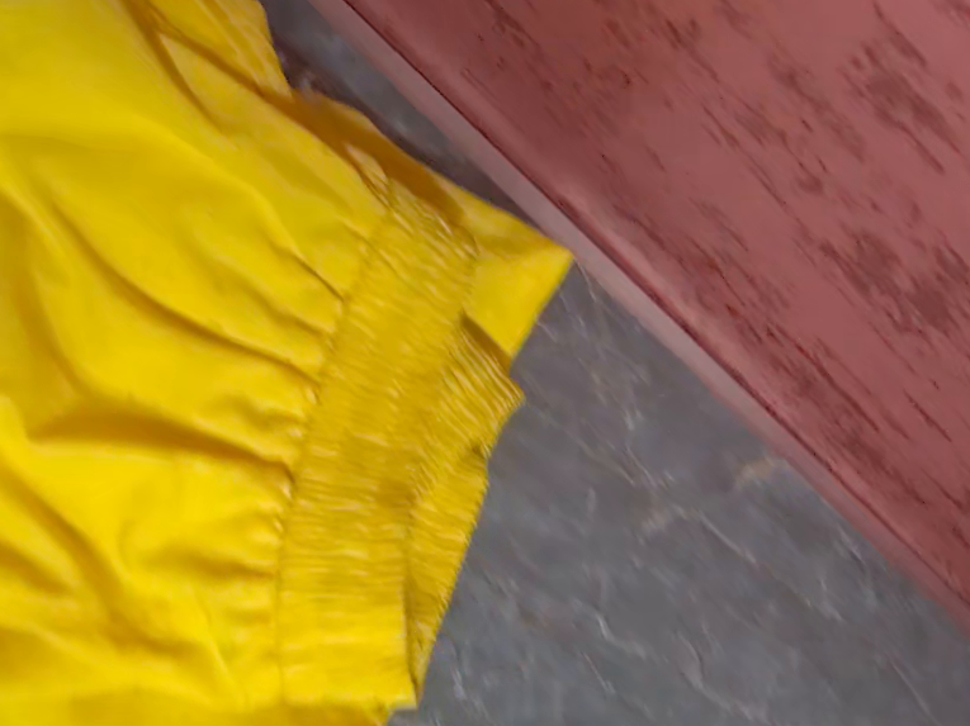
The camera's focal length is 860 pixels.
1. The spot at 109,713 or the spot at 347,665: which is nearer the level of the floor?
spot at 109,713
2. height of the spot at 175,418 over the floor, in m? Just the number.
0.037
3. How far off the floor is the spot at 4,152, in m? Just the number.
0.033
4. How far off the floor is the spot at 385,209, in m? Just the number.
0.065
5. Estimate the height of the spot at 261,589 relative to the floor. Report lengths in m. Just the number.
0.041
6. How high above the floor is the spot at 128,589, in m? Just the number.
0.027
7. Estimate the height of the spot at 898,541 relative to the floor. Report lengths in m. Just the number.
0.000
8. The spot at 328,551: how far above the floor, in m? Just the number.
0.050
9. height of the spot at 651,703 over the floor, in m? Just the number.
0.000
